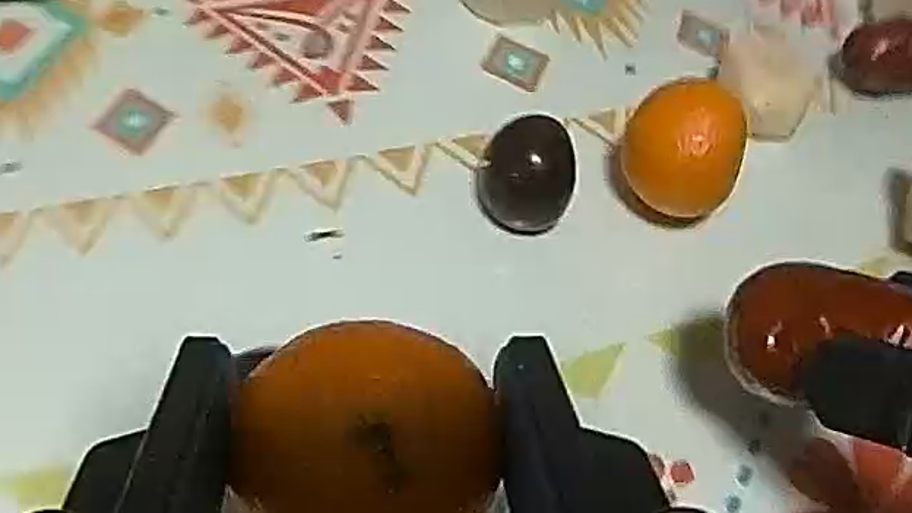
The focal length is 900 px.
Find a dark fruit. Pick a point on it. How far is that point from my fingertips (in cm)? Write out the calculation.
Where the fingertips would meet: at (363, 361), depth ≈ 13.1 cm
Dark fruit: at (526, 174), depth ≈ 21.2 cm
Forward = object depth − fingertip depth = 21.2 − 13.1 = 8.1 cm
Right of the fingertips ≈ 3.9 cm
Down from the fingertips ≈ -2.4 cm
Distance = √(forward² + right² + down²) = √(8.1² + 3.9² + (-2.4)²) = 9.3 cm
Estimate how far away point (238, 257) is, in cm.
21.4
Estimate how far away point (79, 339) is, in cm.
19.5
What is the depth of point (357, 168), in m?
0.236
